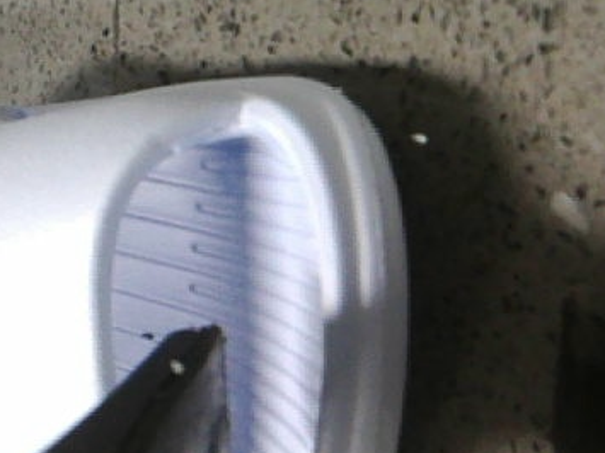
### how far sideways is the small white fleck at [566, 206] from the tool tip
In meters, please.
0.028 meters to the right

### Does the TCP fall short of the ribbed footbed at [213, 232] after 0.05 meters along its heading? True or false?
false

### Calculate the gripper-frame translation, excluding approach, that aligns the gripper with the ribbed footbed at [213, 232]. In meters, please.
0.031 meters to the left, then 0.006 meters up

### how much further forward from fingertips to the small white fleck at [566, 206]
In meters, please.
0.022 meters

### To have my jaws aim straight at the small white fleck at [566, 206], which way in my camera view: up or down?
up

